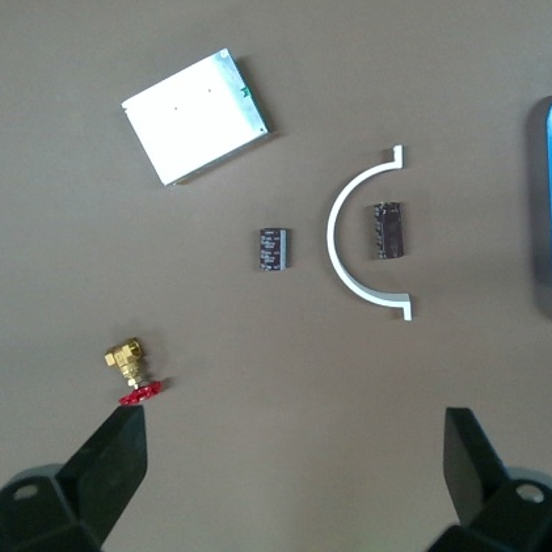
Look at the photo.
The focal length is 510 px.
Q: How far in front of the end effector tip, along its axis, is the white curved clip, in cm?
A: 41.8
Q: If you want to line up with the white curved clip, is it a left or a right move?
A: right
